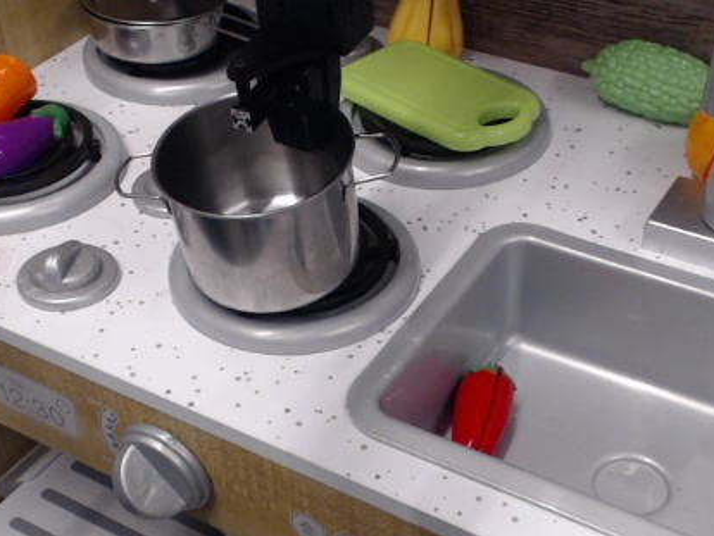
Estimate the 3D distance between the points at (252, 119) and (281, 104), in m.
0.031
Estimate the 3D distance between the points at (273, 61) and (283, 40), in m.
0.017
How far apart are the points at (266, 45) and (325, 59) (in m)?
0.040
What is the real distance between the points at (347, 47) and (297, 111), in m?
0.044
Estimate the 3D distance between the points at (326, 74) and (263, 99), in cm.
4.8
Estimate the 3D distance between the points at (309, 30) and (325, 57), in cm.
3.4
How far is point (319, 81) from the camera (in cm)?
51.7
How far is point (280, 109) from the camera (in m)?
0.516
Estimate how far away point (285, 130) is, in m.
0.524
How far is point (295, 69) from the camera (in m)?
0.486
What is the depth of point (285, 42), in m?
0.475
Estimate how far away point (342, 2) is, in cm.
45.3
